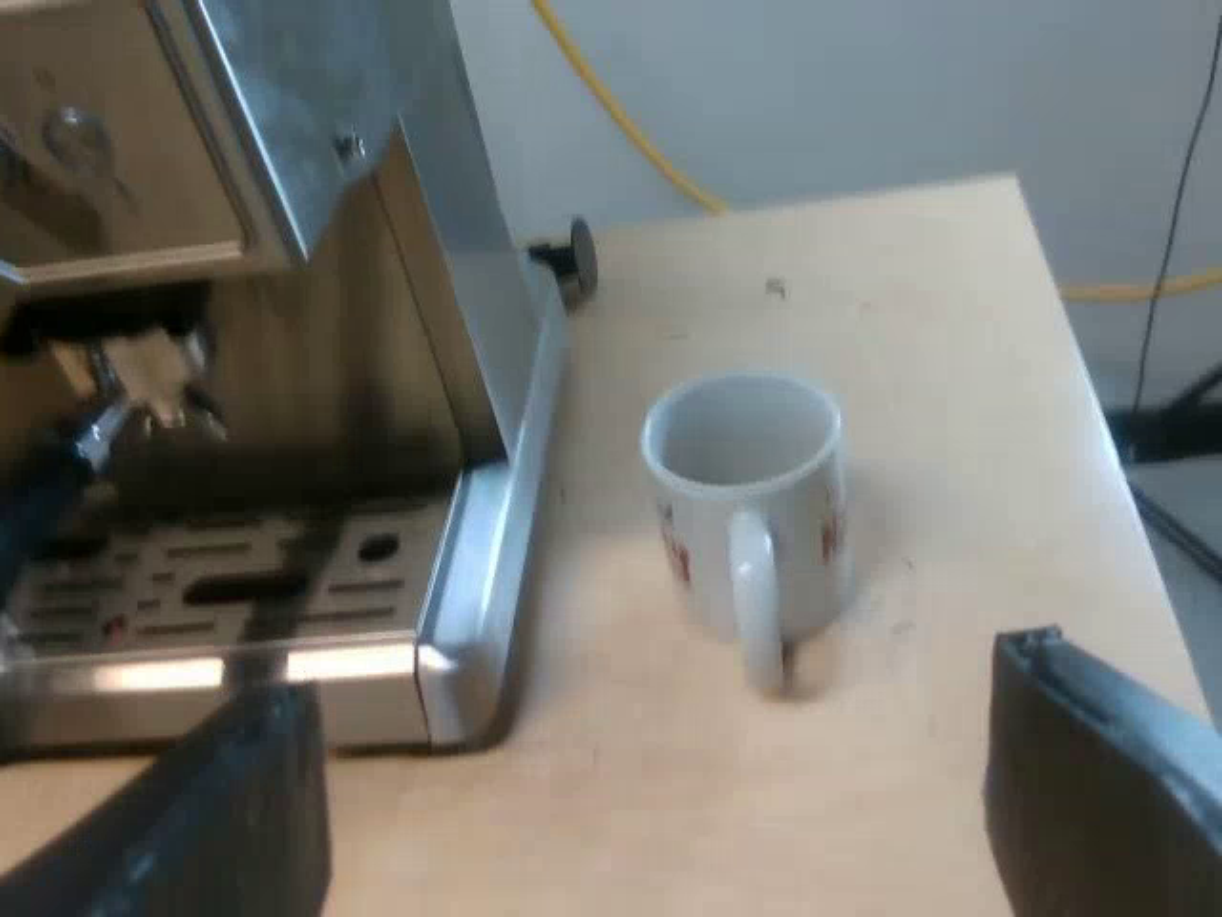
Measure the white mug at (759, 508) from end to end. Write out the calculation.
True span ≈ 12.2 cm
Edge pixels: (724, 376), (797, 649)
Span in pixels = √((797 - 724)² + (649 - 376)²) = 283 px
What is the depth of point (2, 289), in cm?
37.1
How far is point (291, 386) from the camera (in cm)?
52.9
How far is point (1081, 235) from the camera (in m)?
1.349
